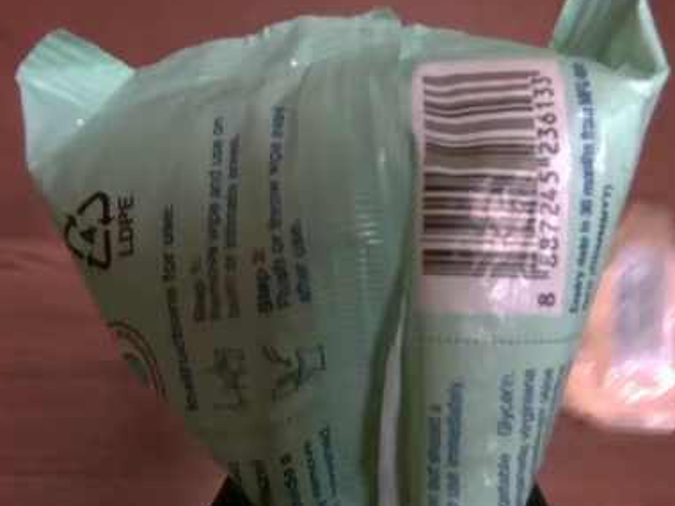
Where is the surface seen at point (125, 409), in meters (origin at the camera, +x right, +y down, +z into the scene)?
(-0.123, 0.091, 0.339)

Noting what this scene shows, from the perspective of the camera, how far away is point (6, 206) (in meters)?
0.335

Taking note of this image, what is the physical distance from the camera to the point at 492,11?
1.242ft

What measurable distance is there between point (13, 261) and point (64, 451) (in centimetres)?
11.3

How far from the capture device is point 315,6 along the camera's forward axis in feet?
1.191

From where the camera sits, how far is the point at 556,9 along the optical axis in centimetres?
38.5

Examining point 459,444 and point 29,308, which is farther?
point 29,308

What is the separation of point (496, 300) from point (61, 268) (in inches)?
12.81

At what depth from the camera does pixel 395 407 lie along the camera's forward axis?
0.068 meters

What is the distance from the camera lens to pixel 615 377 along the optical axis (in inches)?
14.92

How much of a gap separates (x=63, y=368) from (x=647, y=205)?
1.269 ft

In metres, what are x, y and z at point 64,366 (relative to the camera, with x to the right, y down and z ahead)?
(-0.156, 0.065, 0.335)

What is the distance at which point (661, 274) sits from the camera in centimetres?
38.7

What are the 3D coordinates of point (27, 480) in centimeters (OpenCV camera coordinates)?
(-17.6, 12.9, 33.0)

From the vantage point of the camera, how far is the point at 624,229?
15.14 inches

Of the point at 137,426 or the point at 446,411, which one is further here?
the point at 137,426

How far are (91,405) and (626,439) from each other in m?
0.341

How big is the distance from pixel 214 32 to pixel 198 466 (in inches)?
10.27

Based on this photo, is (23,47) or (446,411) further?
(23,47)

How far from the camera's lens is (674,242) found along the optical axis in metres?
0.389

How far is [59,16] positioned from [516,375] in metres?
0.367
